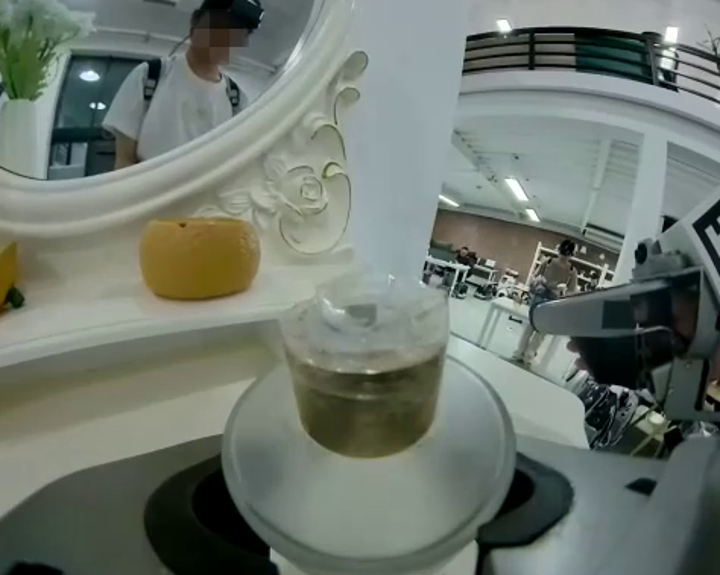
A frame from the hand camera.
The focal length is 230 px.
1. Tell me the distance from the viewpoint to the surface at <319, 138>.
Approximately 27.3 cm.
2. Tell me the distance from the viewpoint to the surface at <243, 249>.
Approximately 17.3 cm.
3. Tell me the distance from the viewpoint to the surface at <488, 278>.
Approximately 509.0 cm.
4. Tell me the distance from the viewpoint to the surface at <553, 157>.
Approximately 247.4 cm.
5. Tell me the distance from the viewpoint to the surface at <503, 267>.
Approximately 483.8 cm.
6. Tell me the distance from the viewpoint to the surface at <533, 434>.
Approximately 17.3 cm.
